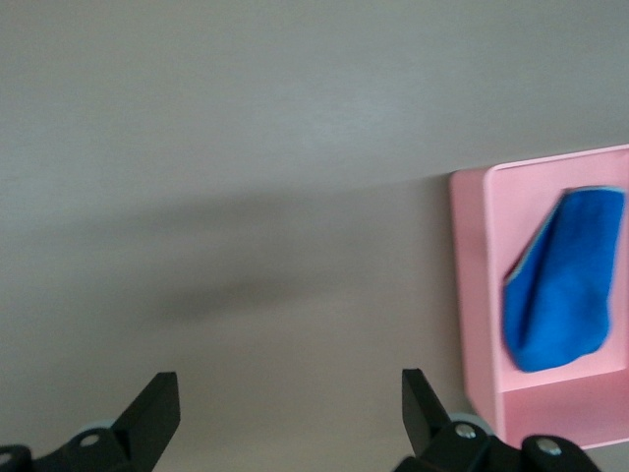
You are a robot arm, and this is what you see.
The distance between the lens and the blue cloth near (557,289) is 43.5 cm.
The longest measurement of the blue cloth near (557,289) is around 22.0 cm.
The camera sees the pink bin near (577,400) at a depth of 47.6 cm.
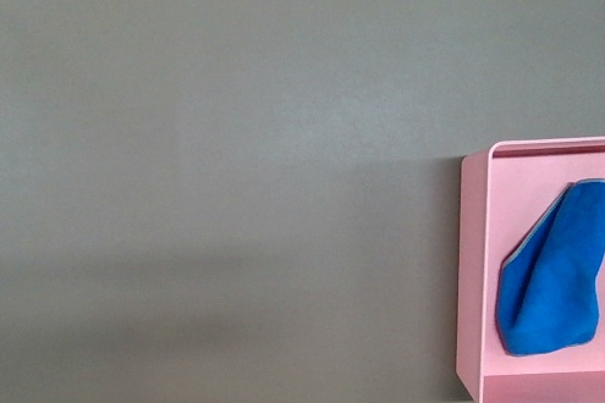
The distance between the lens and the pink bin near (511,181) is 60.4 cm.
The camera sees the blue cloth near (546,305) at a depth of 59.7 cm.
